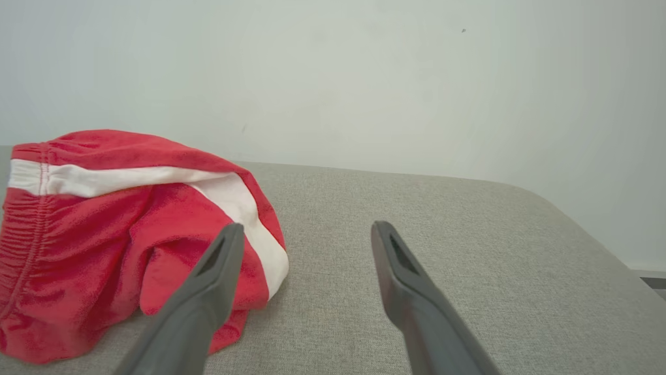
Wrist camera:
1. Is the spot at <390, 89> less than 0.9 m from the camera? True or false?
True.
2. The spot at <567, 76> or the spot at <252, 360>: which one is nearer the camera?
The spot at <252, 360>.
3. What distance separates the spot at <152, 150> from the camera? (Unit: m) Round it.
About 0.19 m.
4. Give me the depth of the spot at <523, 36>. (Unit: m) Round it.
About 0.59 m.
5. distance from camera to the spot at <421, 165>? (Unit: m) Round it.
About 0.68 m.
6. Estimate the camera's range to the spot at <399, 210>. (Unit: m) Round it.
About 0.37 m.
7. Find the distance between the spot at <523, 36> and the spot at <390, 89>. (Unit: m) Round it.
About 0.24 m.
